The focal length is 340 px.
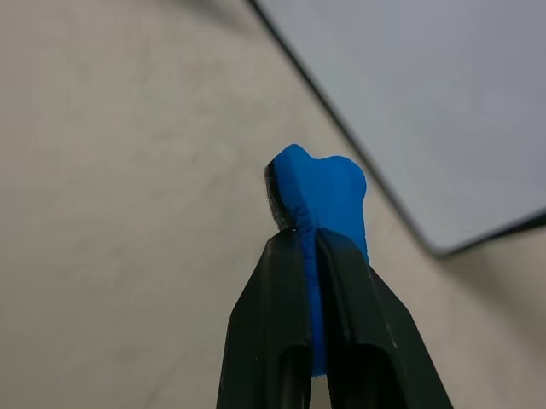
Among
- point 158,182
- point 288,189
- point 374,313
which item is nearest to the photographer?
point 374,313

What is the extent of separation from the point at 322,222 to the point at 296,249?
21 mm

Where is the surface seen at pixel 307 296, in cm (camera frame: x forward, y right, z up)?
(6.7, 0.8, -1.8)

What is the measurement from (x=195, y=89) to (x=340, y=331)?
158 mm

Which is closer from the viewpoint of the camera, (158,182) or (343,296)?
(343,296)

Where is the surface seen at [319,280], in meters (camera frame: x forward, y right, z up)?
(0.079, 0.012, -0.018)

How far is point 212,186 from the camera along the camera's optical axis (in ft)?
0.508

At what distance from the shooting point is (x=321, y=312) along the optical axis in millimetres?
74

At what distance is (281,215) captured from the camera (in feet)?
0.348

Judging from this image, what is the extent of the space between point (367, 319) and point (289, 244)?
0.028 metres

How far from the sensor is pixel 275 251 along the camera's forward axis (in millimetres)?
80

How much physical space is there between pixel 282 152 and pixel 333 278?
5.6cm

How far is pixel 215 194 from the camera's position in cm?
15.3

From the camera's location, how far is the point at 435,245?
20.1 cm

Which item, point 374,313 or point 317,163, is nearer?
point 374,313

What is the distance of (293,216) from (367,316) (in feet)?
0.142

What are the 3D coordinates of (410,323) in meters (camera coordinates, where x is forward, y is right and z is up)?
(0.065, 0.027, -0.023)

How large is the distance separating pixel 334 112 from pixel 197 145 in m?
0.097

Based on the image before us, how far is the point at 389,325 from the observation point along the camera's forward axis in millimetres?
63

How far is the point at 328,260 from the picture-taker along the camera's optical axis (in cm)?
7.5

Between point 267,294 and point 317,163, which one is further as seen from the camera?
point 317,163

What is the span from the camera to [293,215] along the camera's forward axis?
0.101m

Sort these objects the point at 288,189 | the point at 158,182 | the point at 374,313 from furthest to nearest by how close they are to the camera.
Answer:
the point at 158,182, the point at 288,189, the point at 374,313
